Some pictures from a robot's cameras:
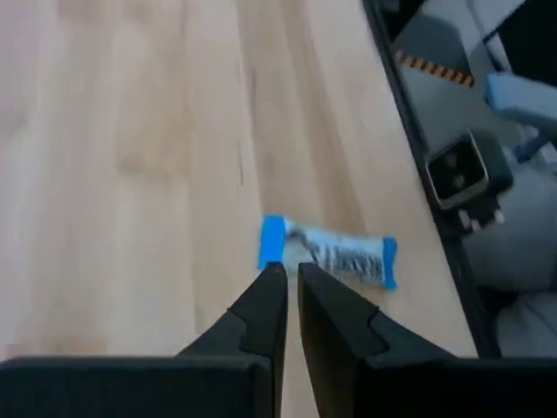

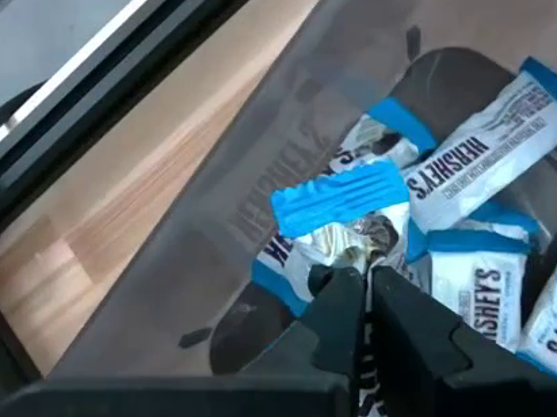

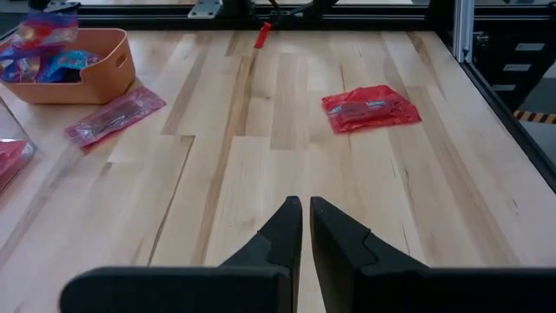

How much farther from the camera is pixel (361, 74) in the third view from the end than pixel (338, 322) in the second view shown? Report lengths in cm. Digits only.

26.5

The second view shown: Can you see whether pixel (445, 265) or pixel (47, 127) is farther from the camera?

pixel (47, 127)

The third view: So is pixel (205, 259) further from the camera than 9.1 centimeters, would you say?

yes

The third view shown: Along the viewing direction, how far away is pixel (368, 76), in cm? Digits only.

40.0

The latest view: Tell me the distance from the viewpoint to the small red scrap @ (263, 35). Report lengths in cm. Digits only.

48.3

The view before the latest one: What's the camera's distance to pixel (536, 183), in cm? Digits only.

16.1

